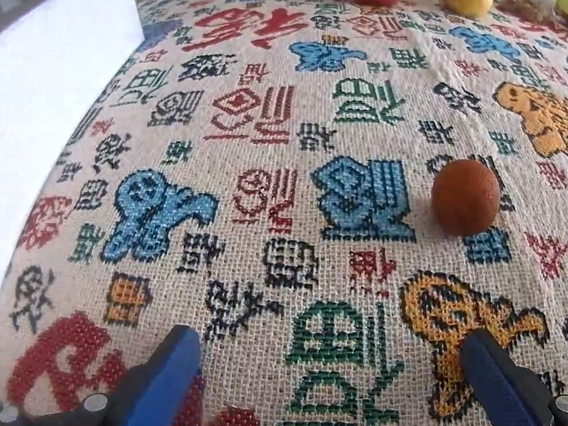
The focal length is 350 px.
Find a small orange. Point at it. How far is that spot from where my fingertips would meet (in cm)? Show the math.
Where the fingertips would meet: pixel (328, 325), depth ≈ 13.1 cm
Small orange: pixel (466, 198), depth ≈ 12.8 cm
Forward = object depth - fingertip depth = 12.8 - 13.1 = -0.3 cm
Right of the fingertips ≈ 5.4 cm
Down from the fingertips ≈ -4.9 cm
Distance = √(forward² + right² + down²) = √((-0.3)² + 5.4² + (-4.9)²) = 7.3 cm
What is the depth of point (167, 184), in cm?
16.2
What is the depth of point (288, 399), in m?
0.10
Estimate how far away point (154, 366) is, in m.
0.08
